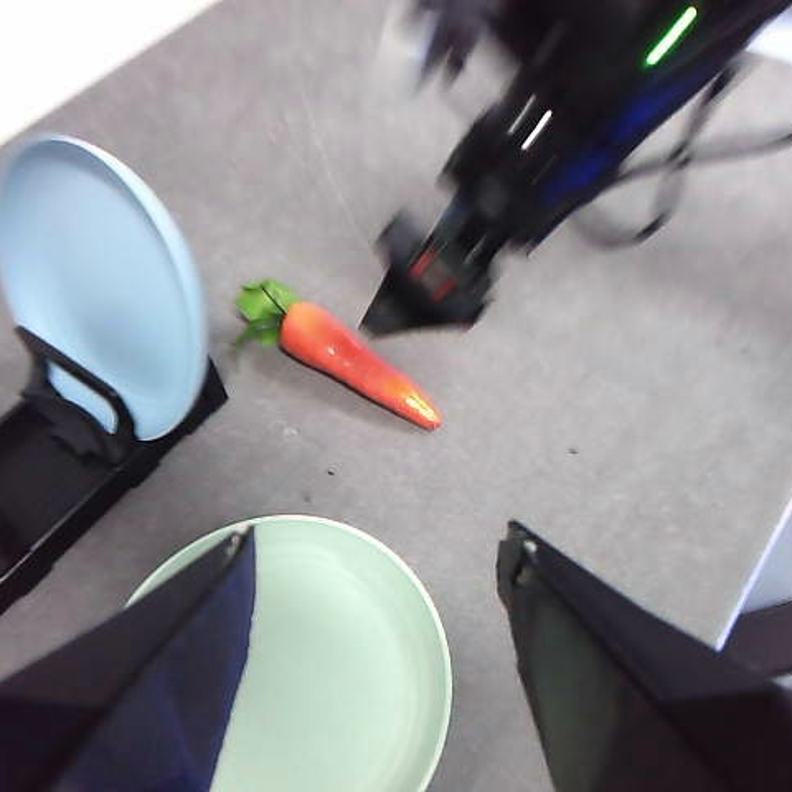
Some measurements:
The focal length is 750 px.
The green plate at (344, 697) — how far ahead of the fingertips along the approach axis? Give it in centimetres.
~22.0 cm
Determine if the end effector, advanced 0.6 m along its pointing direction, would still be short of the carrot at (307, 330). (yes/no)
no
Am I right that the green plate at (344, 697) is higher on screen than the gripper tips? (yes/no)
no
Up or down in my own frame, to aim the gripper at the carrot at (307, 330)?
down
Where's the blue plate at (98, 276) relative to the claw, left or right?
left
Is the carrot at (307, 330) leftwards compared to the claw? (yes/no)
yes
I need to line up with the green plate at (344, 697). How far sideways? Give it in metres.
0.020 m left
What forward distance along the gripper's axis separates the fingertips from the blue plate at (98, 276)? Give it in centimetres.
~38.7 cm
